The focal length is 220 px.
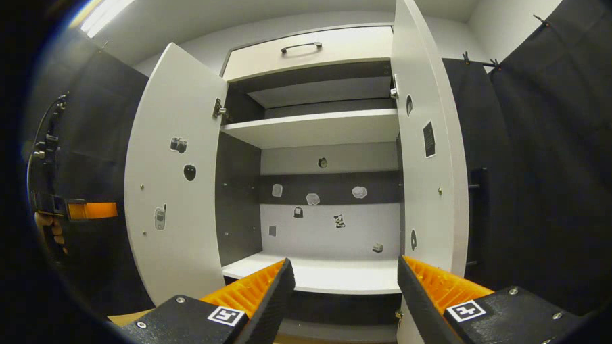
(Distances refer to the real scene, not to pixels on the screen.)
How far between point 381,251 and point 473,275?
0.468 metres

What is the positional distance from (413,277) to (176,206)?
1.444ft

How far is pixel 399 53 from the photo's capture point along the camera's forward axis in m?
0.305

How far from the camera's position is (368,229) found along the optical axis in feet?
2.225

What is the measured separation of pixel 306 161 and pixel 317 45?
439 mm

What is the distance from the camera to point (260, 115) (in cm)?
74.9

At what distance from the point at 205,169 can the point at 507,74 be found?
1.325 meters

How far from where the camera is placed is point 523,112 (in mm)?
540

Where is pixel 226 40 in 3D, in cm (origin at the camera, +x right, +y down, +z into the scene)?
(-89.1, -147.9, 172.8)

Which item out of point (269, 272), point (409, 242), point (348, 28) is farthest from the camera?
point (348, 28)

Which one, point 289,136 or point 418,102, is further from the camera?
point 289,136

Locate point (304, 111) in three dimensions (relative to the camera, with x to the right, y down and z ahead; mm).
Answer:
(-9, -240, 738)

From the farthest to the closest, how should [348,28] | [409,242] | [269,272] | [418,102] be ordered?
[348,28] → [409,242] → [418,102] → [269,272]

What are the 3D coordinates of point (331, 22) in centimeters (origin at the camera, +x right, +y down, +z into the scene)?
(16.1, -154.4, 152.8)

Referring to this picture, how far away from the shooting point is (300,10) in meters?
1.609

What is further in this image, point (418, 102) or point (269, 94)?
point (269, 94)

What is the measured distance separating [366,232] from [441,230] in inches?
21.20

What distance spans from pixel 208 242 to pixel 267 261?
0.241 metres

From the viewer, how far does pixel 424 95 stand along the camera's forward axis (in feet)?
0.678

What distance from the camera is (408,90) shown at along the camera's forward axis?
0.959 ft

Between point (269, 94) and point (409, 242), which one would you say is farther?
point (269, 94)

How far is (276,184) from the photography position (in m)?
0.782

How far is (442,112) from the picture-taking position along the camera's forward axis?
159 mm
